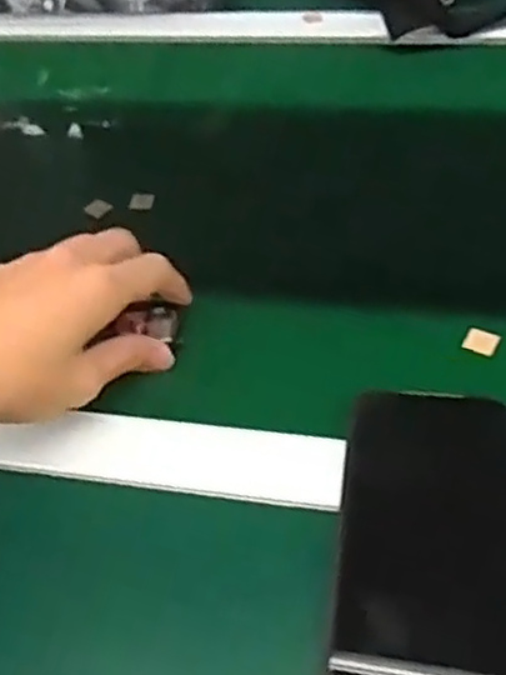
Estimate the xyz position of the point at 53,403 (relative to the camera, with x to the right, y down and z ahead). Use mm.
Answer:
(-97, 32, 429)

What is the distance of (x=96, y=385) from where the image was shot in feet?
1.464

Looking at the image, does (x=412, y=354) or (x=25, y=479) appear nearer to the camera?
(x=25, y=479)

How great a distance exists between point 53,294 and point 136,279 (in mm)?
47

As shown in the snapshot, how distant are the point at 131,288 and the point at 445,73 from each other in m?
0.563

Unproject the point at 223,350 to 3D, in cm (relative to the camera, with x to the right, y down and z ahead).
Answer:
(-1.7, 0.8, 50.9)

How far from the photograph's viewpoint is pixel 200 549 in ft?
1.559

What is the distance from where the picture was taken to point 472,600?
1.227 ft

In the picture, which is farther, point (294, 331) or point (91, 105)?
point (91, 105)

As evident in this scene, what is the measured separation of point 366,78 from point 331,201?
203 millimetres

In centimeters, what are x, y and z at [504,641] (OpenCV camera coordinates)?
(10.0, 12.1, 36.1)

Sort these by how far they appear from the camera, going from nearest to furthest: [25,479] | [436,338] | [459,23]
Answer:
[25,479]
[436,338]
[459,23]

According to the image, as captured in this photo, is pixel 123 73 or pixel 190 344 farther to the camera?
pixel 123 73

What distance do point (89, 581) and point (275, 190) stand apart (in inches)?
16.67

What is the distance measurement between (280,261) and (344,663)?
47.2cm

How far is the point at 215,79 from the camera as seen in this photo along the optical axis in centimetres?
83.7

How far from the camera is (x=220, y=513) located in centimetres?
47.9

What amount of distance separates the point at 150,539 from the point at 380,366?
0.521ft

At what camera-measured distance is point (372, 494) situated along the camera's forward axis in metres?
0.407

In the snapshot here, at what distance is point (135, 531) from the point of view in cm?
46.9

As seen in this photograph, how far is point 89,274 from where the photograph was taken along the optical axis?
42.9 cm

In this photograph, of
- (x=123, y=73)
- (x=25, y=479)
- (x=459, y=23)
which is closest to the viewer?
(x=25, y=479)

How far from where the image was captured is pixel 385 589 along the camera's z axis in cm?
37.9
